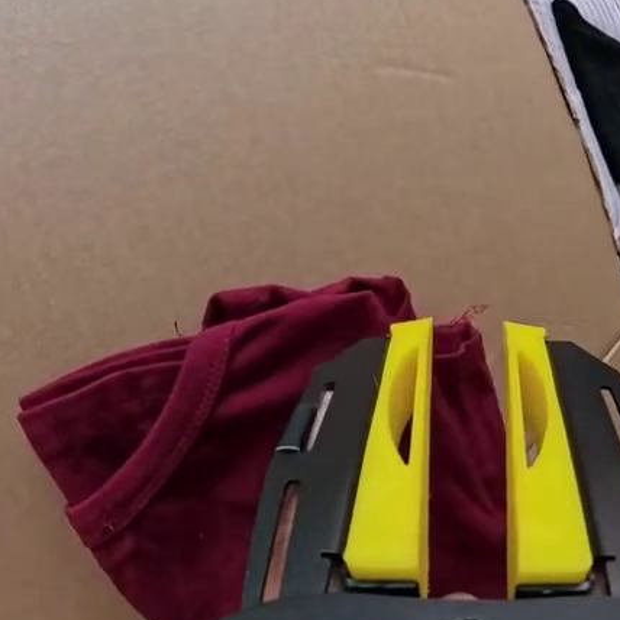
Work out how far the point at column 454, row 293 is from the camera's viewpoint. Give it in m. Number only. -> 0.367
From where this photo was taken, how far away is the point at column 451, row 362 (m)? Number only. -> 0.299
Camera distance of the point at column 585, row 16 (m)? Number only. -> 0.668
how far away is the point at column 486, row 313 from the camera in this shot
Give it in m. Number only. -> 0.380
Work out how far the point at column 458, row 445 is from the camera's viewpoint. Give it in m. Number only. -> 0.297
